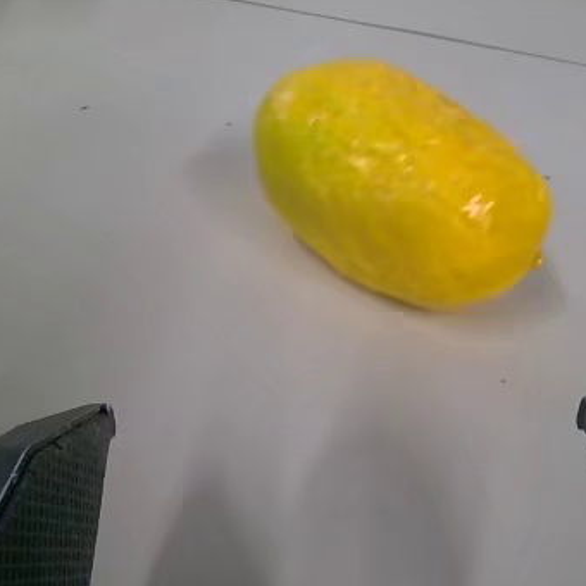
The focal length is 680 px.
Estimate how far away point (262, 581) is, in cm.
11.7
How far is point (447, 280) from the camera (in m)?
0.15
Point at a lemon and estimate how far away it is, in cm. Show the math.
Location: (400, 183)
Edge pixels: (265, 96), (525, 275)
Size in pixels = √((525 - 265)² + (275 - 96)²) = 316 px
Physical size ≈ 7.5 cm
Distance from the camera = focal length · physical size / size in pixels = 680 · 7.5 / 316 = 16.1 cm
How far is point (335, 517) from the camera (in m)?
0.13
